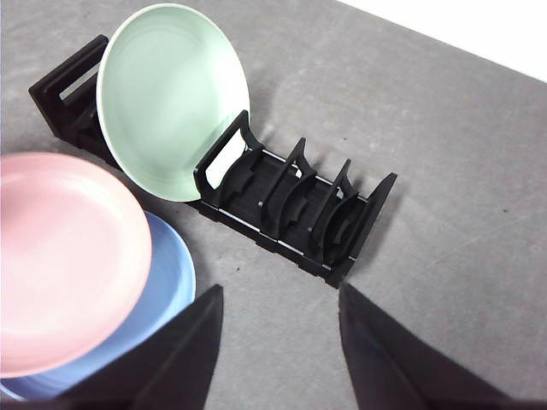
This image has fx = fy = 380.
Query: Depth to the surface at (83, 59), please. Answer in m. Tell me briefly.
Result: 0.45 meters or so.
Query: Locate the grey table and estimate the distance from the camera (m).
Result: (444, 154), 0.54 meters
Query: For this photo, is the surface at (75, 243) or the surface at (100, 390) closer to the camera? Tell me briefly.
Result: The nearer one is the surface at (100, 390).
